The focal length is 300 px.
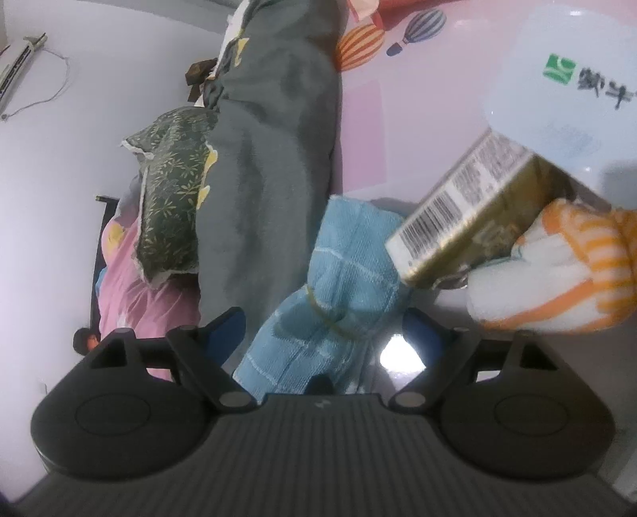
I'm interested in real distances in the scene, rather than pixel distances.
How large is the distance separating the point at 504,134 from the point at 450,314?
96 mm

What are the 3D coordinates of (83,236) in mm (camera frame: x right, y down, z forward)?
(-1766, -70, 1659)

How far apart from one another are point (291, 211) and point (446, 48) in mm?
166

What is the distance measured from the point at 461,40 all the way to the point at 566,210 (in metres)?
0.153

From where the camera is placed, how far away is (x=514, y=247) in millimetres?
98

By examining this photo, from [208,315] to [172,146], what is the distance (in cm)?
34.2

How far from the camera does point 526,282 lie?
3.48 inches

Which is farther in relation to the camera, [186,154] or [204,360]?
[186,154]

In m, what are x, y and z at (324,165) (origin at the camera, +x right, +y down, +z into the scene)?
(0.000, -0.059, 0.214)

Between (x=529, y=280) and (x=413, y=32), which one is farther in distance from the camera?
(x=413, y=32)

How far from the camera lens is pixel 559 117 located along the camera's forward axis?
60mm

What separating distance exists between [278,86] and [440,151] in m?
0.157

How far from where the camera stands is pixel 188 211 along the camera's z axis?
37.8 centimetres

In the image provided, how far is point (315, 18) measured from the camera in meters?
0.237

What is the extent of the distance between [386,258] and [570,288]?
0.076 meters

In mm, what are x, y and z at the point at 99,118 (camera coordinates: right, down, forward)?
(-1869, -1060, 1787)

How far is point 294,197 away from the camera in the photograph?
209 millimetres

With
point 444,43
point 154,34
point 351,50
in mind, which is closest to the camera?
point 444,43

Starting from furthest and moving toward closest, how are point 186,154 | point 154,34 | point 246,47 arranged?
1. point 154,34
2. point 186,154
3. point 246,47

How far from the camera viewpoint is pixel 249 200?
22.6 cm

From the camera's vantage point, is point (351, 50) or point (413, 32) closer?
point (413, 32)

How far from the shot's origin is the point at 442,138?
16.1 cm

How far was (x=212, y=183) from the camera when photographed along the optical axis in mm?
247
